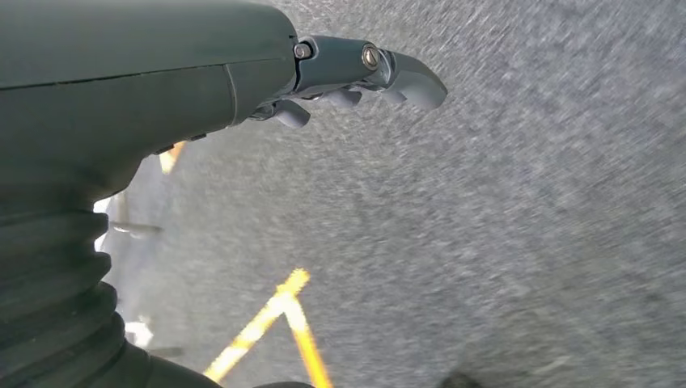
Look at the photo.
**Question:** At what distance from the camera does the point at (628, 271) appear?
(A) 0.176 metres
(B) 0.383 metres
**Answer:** B

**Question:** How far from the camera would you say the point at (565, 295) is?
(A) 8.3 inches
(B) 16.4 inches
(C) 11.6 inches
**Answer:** B

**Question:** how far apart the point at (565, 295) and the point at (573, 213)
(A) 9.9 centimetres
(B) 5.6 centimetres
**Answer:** A

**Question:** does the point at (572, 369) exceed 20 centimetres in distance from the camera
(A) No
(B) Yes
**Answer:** B

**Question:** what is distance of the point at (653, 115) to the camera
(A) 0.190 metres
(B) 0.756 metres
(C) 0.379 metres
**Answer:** C

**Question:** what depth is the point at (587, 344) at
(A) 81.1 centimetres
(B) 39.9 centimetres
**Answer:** B

